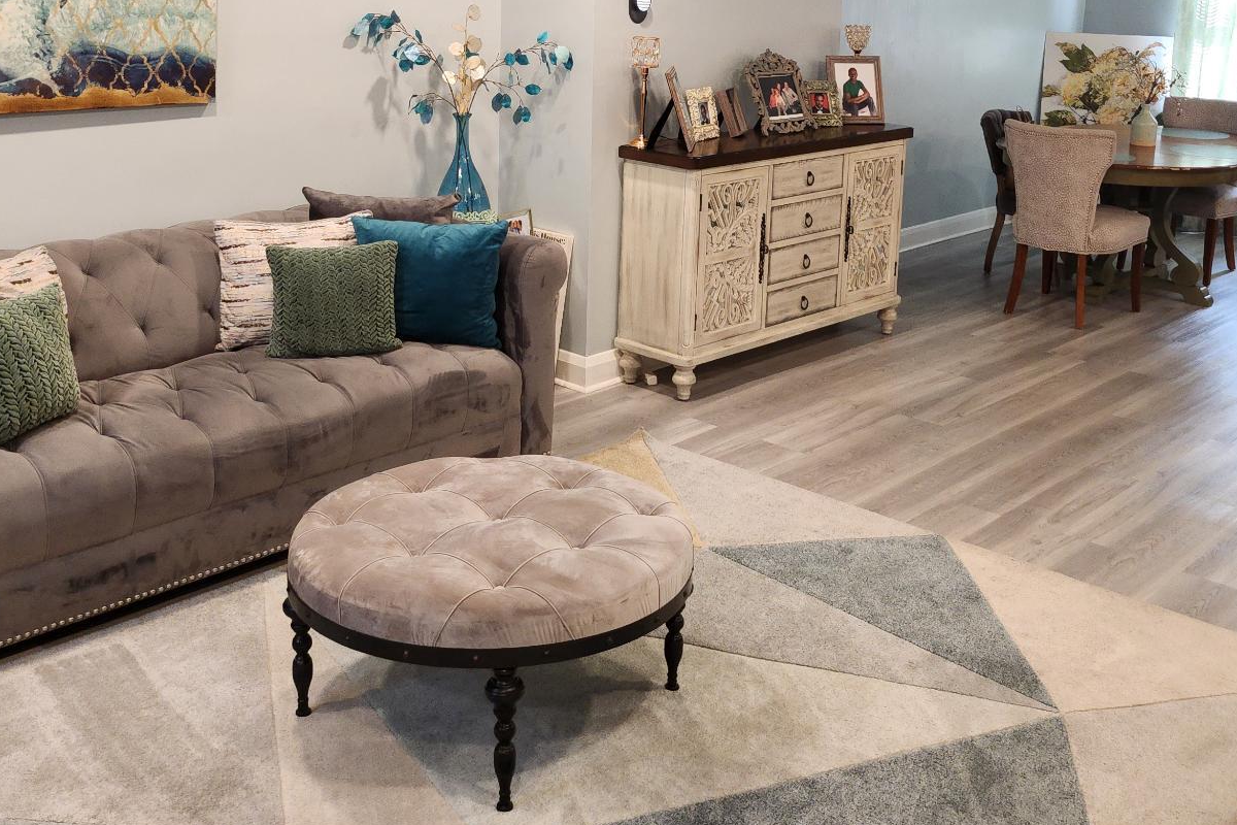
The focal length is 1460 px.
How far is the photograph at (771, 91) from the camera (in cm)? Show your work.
Endpoints: (770, 49), (770, 133)
Actual size ≈ 36.8 cm
Apparent size = 133 - 49 = 84 px
Depth = focal length × actual size / apparent size = 1460 × 36.8 / 84 = 639.6 cm
